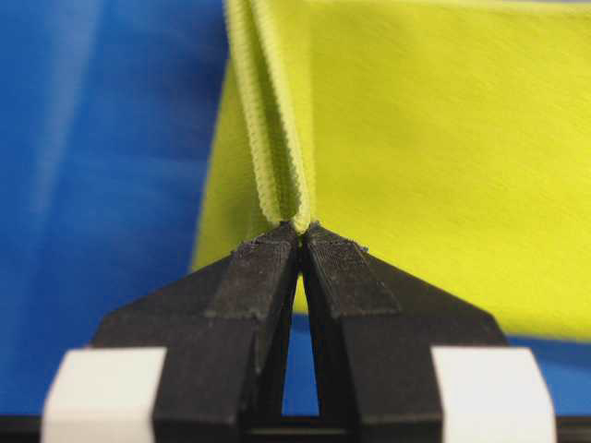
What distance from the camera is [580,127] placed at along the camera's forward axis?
23.0 cm

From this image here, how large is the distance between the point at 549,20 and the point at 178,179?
0.168 meters

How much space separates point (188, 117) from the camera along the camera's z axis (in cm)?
25.2

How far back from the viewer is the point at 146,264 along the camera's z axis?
0.235 m

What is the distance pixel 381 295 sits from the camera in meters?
0.089

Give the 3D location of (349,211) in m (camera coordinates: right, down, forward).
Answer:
(0.025, -0.002, 0.224)

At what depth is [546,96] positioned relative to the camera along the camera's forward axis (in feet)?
0.768

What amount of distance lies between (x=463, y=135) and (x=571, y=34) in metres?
0.065

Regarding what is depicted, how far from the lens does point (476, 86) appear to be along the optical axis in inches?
9.27

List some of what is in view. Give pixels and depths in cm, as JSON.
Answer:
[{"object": "towel", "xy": [442, 138], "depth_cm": 23.0}]

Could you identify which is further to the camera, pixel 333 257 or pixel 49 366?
pixel 49 366

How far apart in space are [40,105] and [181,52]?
67 mm

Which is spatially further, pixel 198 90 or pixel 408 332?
pixel 198 90

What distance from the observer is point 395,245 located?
0.722ft

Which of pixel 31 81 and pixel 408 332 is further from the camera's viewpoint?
pixel 31 81

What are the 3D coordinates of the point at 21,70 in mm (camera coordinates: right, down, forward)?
(-119, -67, 265)

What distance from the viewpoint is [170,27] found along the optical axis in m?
0.266

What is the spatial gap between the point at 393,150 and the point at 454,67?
44mm
